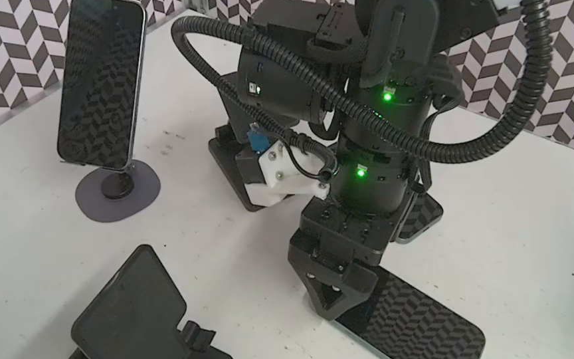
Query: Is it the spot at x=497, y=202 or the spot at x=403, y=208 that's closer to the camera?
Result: The spot at x=403, y=208.
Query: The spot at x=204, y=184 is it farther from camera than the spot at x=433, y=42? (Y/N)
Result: Y.
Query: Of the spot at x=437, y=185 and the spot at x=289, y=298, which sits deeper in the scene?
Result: The spot at x=437, y=185.
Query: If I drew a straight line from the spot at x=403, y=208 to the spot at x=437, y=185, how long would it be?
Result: 20.9 cm.
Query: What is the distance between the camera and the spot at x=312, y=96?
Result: 29.1 cm.
